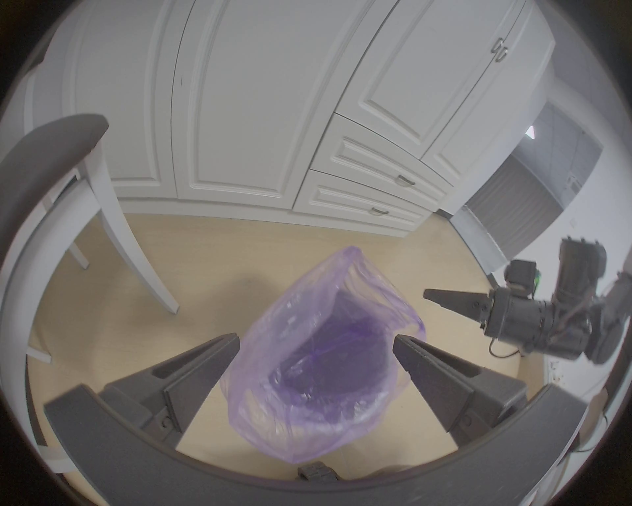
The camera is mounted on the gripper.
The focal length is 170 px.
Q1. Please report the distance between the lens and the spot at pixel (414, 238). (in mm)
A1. 1138

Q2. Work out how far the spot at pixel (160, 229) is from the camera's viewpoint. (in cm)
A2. 45.3

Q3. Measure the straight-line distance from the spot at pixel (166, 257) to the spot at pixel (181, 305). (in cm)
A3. 16.9

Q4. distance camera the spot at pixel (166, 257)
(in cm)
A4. 41.8

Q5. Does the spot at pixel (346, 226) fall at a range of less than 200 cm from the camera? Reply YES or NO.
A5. YES.

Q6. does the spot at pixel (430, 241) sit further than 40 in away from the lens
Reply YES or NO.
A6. YES.

